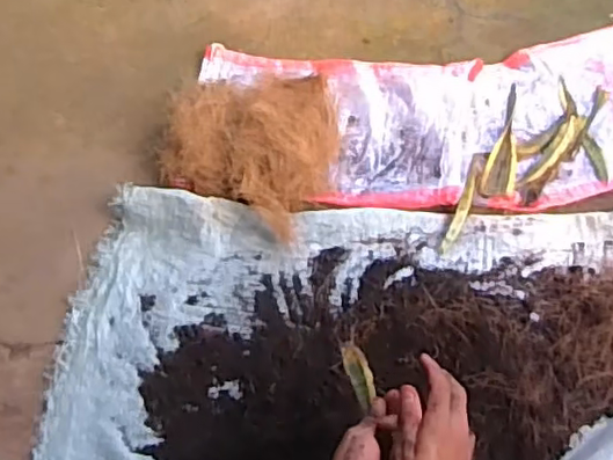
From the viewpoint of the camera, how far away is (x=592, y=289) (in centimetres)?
86.1

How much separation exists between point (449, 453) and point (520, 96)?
2.296ft

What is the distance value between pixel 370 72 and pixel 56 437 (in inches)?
27.84

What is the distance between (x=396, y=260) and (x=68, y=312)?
41.8cm

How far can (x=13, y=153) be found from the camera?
109.8cm

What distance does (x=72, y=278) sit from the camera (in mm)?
937

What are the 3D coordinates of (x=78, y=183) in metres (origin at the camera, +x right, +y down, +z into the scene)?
(-0.326, -0.064, 1.052)

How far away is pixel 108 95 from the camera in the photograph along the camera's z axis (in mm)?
1175

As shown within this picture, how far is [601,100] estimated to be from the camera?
1078 mm

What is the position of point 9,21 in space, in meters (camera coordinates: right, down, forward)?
(-0.521, -0.364, 1.317)

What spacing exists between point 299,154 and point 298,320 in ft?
0.77

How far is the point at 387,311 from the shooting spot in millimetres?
853

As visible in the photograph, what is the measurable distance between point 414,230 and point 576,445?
33.6 cm

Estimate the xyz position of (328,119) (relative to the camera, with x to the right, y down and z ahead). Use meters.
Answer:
(0.035, -0.160, 1.069)

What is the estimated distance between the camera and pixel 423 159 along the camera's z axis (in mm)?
1030

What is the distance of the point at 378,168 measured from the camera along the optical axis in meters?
1.03

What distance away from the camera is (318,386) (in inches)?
31.58

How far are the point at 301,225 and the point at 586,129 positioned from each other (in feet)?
1.48
